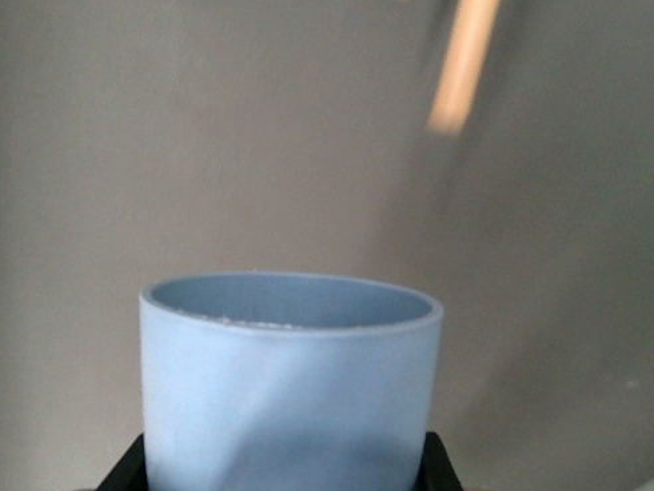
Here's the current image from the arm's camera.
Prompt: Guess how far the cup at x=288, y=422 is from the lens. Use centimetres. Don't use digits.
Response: Ten centimetres

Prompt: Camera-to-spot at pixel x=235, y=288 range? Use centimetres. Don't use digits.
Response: Seventeen centimetres

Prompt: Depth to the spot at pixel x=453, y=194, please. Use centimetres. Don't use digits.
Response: Fifty-four centimetres

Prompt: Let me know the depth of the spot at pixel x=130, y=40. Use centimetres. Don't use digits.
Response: Forty-seven centimetres

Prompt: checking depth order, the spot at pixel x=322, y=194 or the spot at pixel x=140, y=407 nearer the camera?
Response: The spot at pixel x=322, y=194

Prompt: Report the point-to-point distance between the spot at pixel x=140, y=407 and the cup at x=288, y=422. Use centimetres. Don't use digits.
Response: Seventy-nine centimetres

